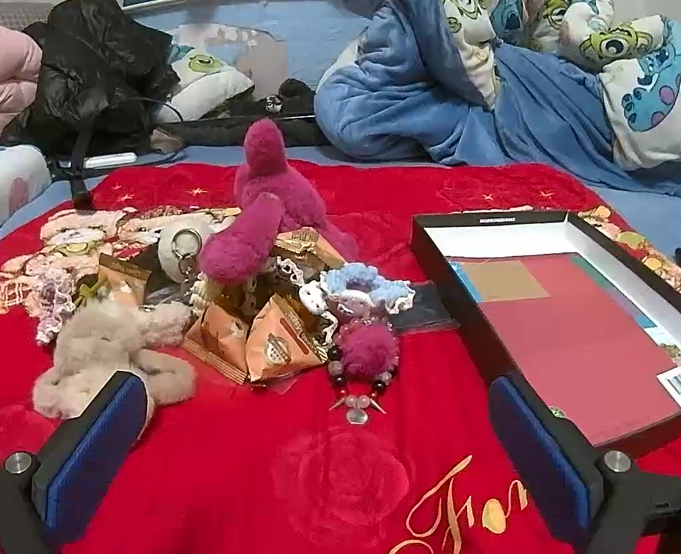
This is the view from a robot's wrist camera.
Tell me which of point (233,486) and point (349,177) is more distant from the lens.

Point (349,177)

Depth estimate for point (424,227), please.

~0.434 metres

For my depth test, please say which of point (430,32) and point (323,512) is the farther object.

Point (430,32)

